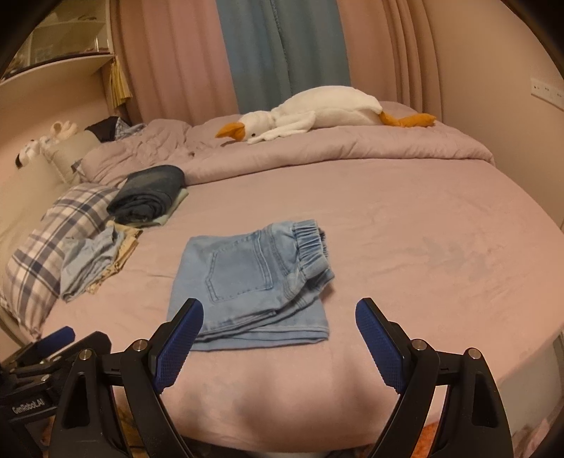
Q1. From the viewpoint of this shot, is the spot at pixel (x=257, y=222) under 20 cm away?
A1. no

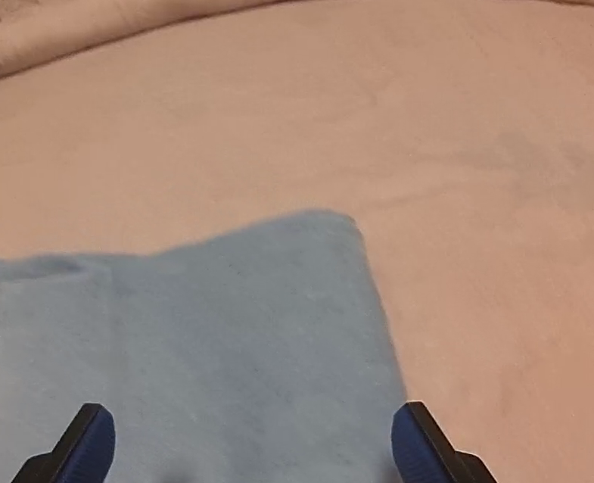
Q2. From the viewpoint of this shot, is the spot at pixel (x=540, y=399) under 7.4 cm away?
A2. no

